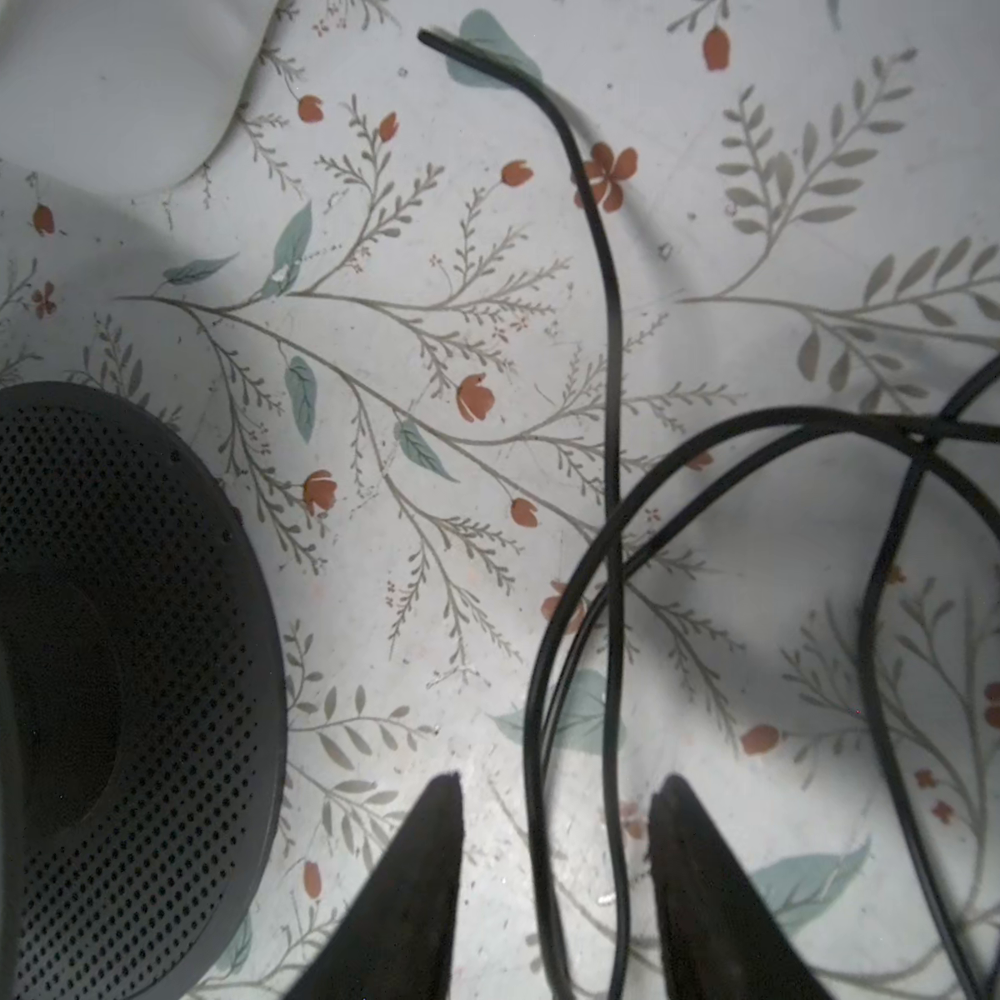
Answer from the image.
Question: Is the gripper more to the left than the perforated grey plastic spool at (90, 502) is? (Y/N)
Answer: N

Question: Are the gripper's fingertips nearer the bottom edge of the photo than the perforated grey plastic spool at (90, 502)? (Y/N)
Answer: Y

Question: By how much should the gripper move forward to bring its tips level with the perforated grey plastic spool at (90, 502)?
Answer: 9.8 cm

